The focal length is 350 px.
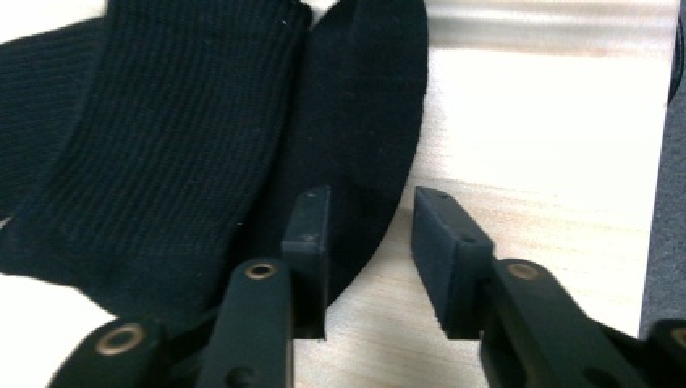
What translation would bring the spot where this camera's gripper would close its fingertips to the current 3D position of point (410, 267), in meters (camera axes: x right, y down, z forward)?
(0.014, 0.018, 0.006)

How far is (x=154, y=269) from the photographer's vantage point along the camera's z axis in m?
0.103

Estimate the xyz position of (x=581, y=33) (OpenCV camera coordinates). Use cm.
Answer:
(7.7, -5.2, 11.2)

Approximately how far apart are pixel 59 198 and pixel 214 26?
0.068 meters

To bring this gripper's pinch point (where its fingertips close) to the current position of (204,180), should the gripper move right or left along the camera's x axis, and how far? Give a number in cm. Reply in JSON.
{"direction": "left", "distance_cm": 5.1}

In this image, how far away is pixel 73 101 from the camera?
142mm

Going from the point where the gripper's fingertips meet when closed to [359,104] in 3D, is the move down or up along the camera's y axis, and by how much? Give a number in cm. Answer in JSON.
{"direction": "up", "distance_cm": 3.1}

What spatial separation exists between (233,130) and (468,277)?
0.080 m

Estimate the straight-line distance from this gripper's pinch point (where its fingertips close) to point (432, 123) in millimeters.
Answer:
38

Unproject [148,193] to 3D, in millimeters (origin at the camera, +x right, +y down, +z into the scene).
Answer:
(-58, 0, 105)

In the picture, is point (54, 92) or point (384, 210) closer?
point (384, 210)

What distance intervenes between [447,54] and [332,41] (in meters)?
0.041

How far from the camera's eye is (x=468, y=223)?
0.256ft

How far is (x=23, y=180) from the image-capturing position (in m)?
0.143

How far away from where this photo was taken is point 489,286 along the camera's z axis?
7.2cm

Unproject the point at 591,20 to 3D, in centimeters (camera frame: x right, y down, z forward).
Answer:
(8.0, -5.6, 11.2)

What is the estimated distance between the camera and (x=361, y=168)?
9.7 centimetres

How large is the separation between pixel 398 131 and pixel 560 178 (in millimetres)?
56

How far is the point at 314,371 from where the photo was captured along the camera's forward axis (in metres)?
0.122

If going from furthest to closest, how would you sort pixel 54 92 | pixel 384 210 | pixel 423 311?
pixel 54 92
pixel 423 311
pixel 384 210

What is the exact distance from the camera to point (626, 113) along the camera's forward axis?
0.108 m

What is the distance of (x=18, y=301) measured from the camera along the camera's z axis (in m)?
0.148

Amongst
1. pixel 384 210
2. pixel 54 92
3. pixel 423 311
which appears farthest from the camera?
pixel 54 92

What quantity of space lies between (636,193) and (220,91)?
0.132 meters

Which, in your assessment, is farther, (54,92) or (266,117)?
(54,92)

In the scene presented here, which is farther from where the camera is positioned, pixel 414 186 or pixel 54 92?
pixel 54 92

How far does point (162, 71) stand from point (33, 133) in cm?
7.2
